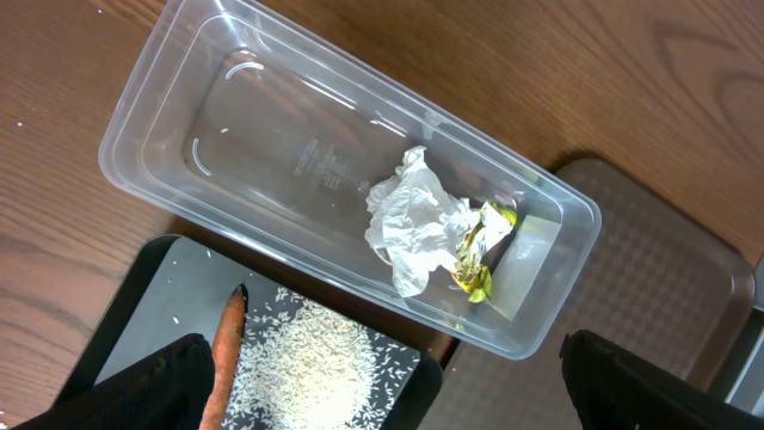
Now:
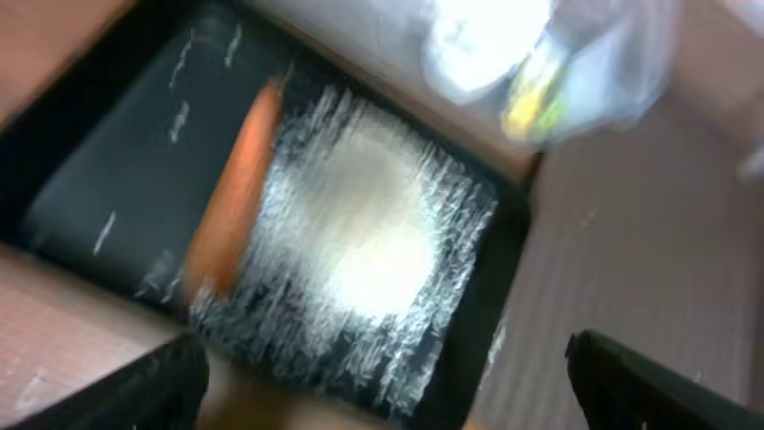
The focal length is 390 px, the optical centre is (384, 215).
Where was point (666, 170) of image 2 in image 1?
[615, 299]
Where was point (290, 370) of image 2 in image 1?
out of view
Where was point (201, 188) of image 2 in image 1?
hidden
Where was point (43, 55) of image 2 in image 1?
[84, 281]
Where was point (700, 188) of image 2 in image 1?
[649, 311]
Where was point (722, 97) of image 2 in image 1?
[721, 209]
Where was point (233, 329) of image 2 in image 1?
out of view
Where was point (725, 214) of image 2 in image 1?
[669, 333]
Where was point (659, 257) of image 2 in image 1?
hidden
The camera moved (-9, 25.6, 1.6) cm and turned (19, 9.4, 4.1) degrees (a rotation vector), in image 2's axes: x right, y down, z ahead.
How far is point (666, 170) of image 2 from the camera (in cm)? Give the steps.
Same point in image 1: (615, 299)
Lens distortion: small
Corrected for the turn = (615, 299) rotated by (-19, -9.4, -4.1) degrees = (568, 420)
Shift in y = 420 - 170 = 250 px
Pixels from centre = 420 - 215 = 205 px
Depth = (focal length * move down - pixels from centre * move ahead) / shift = (390 * 25.6 - 205 * 1.6) / 250 = (9984 - 328) / 250 = 9656 / 250 = 38.6 cm
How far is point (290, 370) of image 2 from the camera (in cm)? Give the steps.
Same point in image 1: out of view, so can't triangulate
Depth ≈ 22.4 cm
